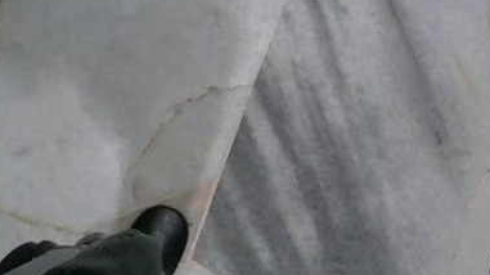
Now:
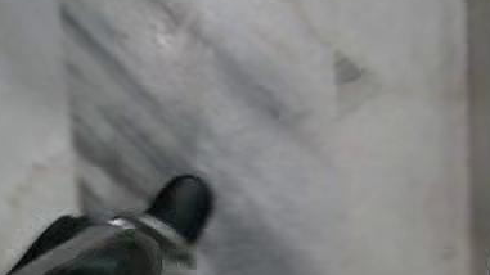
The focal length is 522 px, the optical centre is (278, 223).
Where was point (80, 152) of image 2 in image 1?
[257, 93]
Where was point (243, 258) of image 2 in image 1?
[352, 255]
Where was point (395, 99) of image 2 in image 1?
out of view
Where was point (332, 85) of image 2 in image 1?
out of view
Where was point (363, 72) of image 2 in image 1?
out of view
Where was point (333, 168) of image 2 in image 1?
[465, 212]
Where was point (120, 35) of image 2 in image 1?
[340, 6]
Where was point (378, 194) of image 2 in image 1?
out of view
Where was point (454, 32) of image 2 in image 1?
out of view
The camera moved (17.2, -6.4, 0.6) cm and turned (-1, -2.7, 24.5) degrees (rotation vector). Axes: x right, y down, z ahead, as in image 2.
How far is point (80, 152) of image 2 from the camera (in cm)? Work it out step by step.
Same point in image 1: (257, 93)
Lens distortion: small
Corrected for the turn = (257, 93) rotated by (1, 2.7, -24.5) degrees = (227, 99)
Shift in x = 227 − 80 = 147 px
Pixels from centre = 227 − 278 = -51 px
Depth = (focal length × move right − pixels from centre × move ahead) ÷ shift = (522 × 17.2 − (-51) × 0.6) ÷ 147 = (8978.4 − (-30.6)) ÷ 147 = 9009 ÷ 147 = 61.3 cm
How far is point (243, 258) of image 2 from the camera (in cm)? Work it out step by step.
Same point in image 1: (352, 255)
Lens distortion: small
Corrected for the turn = (352, 255) rotated by (1, 2.7, -24.5) degrees = (381, 207)
Shift in x = 381 − 243 = 138 px
Pixels from centre = 381 − 278 = 103 px
Depth = (focal length × move right − pixels from centre × move ahead) ÷ shift = (522 × 17.2 − 103 × 0.6) ÷ 138 = (8978.4 − 61.8) ÷ 138 = 8916.6 ÷ 138 = 64.6 cm
